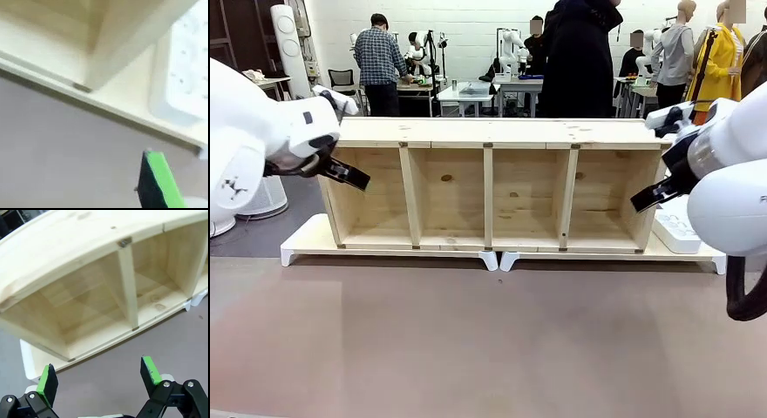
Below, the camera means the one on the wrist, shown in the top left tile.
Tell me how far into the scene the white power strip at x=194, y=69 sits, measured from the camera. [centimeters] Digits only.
44.0
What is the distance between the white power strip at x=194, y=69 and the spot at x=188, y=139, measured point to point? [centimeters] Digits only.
9.0
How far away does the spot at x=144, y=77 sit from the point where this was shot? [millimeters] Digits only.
459
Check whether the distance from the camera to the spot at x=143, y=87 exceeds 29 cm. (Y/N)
Y
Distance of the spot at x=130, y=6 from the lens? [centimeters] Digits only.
33.6
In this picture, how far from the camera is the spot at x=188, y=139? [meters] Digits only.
0.466
